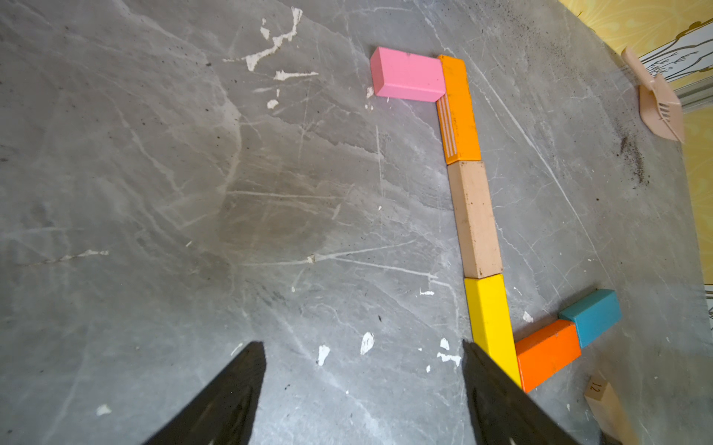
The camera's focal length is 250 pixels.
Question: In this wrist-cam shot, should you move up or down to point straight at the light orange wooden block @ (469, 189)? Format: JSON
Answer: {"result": "up"}

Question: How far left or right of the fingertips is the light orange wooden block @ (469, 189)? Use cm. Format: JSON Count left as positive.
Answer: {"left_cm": -8.9}

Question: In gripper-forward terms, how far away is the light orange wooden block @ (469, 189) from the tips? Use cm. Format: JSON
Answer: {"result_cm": 12.6}

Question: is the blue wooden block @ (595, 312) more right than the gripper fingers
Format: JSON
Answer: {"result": true}

